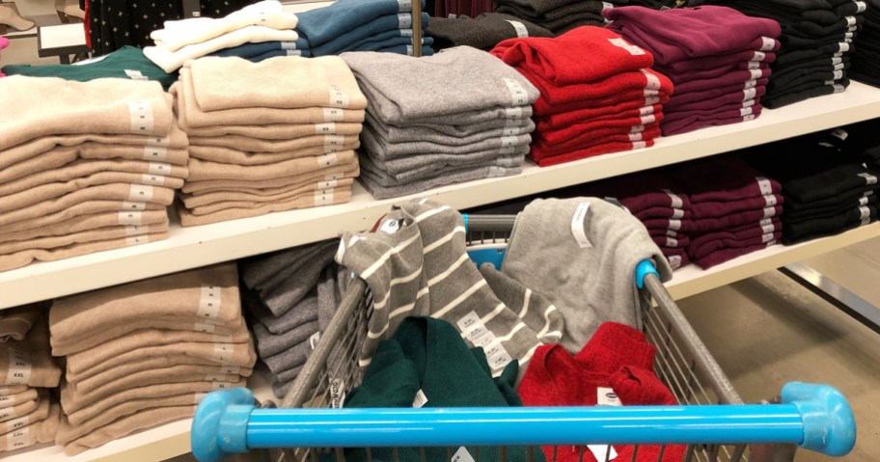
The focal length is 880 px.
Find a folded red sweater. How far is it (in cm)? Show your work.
Position in the image: (570, 55)
Edges: (491, 51), (653, 59)
Size in the image = sqrt((653 - 491)^2 + (59 - 51)^2) = 162 px
Physical size ≈ 28.0 cm
Depth = focal length * physical size / size in the image = 880 * 28.0 / 162 = 152.1 cm
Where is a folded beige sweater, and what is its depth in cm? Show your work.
Position in the image: (147, 324)
Edges: (52, 345), (243, 324)
Size in the image = sqrt((243 - 52)^2 + (345 - 324)^2) = 192 px
Physical size ≈ 28.6 cm
Depth = focal length * physical size / size in the image = 880 * 28.6 / 192 = 131.1 cm
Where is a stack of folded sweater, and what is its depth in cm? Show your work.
Position in the image: (148, 352)
Edges: (61, 400), (238, 302)
Size in the image = sqrt((238 - 61)^2 + (400 - 302)^2) = 202 px
Physical size ≈ 30.7 cm
Depth = focal length * physical size / size in the image = 880 * 30.7 / 202 = 133.7 cm
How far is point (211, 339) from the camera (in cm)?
135.8
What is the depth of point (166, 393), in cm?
136.8
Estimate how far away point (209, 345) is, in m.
1.36
